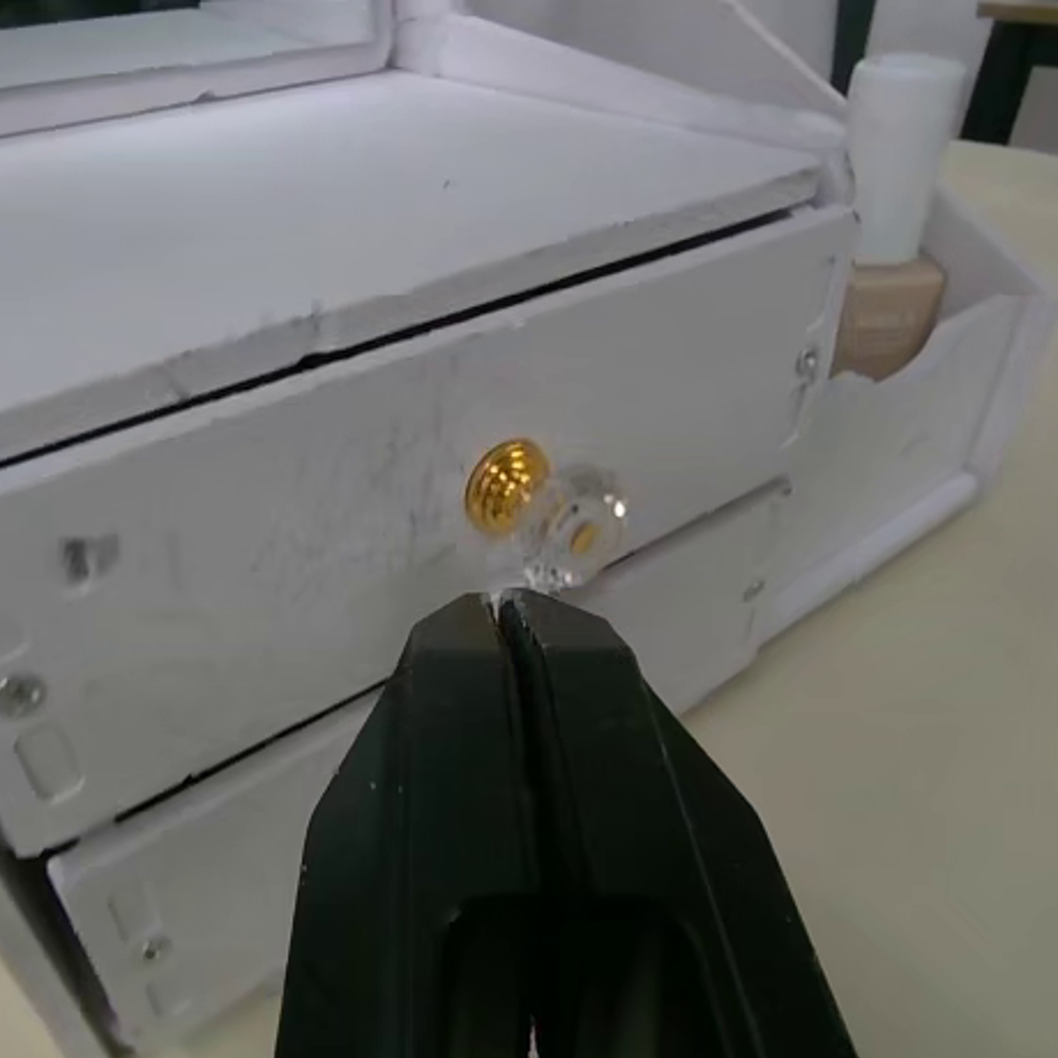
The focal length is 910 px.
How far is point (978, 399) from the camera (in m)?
0.247
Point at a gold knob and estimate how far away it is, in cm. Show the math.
Location: (512, 471)
Opposite edges: (476, 526), (531, 440)
Size in pixels = sqrt((531 - 476)^2 + (526 - 440)^2) = 102 px
True size: about 1.4 cm
Distance = focal length * true size / size in pixels = 910 * 1.4 / 102 = 12.5 cm
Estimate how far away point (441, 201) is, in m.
0.138
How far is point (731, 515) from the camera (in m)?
0.175
